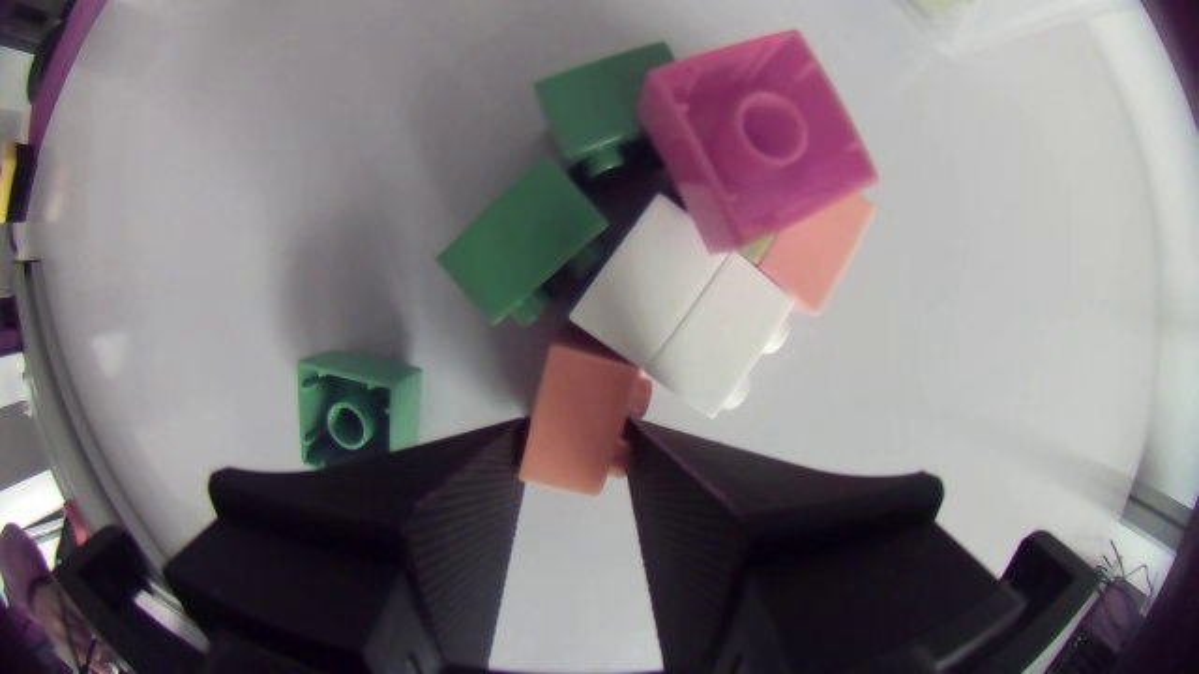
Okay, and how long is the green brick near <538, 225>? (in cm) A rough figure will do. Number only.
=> 3
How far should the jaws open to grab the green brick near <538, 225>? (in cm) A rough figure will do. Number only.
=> 2
